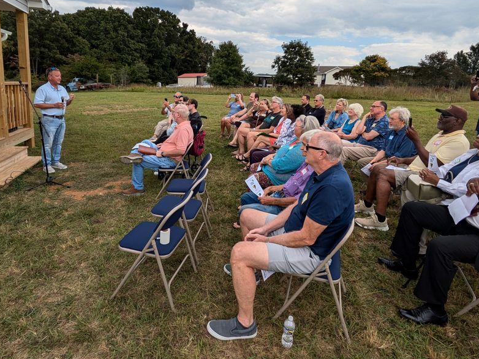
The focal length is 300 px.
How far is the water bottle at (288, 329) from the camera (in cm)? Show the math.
Edges: (290, 315), (286, 348)
True span ≈ 24.5 cm
Span in pixels = √((290 - 286)² + (348 - 315)²) = 33 px
Depth = focal length × true span / span in pixels = 300 × 24.5 / 33 = 222.7 cm
